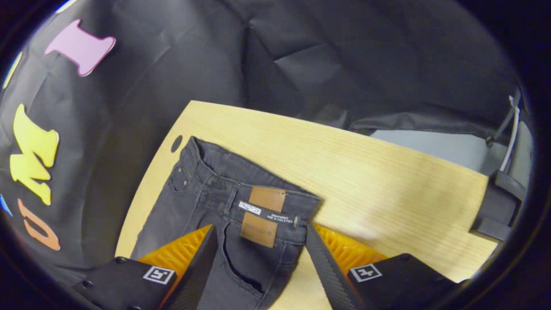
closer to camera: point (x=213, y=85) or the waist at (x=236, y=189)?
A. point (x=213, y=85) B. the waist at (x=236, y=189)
B.
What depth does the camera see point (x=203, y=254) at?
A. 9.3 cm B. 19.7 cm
A.
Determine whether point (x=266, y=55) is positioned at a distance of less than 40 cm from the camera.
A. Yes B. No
B.
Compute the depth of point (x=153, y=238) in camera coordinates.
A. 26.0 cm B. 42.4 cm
A.
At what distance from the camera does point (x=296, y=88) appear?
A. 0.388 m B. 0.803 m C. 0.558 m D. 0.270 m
B.
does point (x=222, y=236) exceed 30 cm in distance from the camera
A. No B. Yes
A.
